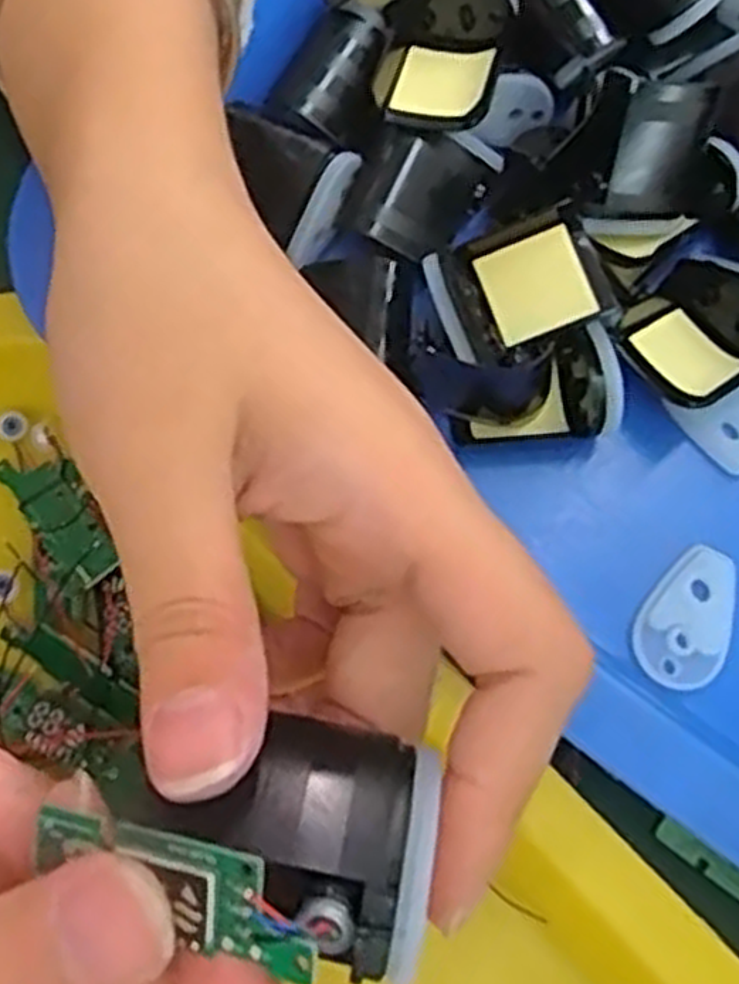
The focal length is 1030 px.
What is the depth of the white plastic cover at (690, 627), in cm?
25.3
